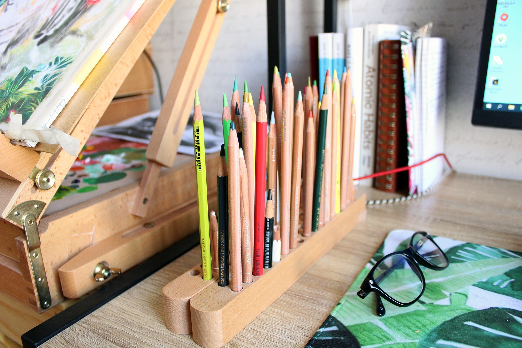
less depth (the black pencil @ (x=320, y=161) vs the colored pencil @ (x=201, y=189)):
The colored pencil.
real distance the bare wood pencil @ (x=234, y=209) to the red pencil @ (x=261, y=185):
4.3 centimetres.
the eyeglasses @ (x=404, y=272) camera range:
57.9 centimetres.
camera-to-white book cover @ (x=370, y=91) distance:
80.6 centimetres.
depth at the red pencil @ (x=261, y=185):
50.0 centimetres.
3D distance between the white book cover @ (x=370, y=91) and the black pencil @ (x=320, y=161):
28.2 centimetres.
